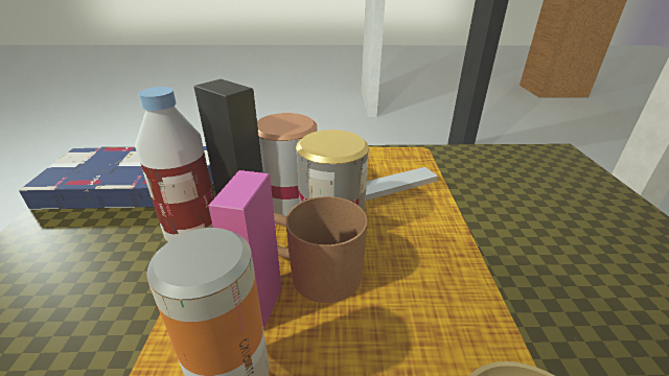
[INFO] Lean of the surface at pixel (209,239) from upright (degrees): 90
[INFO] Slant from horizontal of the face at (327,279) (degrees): 88
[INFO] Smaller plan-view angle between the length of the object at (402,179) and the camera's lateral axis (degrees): 25
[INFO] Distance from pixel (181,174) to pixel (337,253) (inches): 6.9
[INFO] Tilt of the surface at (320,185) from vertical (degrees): 0
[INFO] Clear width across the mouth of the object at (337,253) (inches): 2.7
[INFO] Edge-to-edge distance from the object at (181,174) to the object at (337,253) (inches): 2.7
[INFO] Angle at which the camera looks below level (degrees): 32
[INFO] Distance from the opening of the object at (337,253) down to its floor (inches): 2.7
